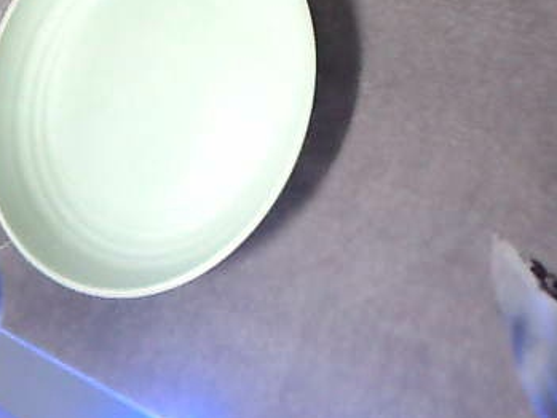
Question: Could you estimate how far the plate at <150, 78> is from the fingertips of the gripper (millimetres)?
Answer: 243 millimetres

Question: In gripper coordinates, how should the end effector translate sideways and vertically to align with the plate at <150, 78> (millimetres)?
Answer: left: 52 millimetres, then down: 35 millimetres

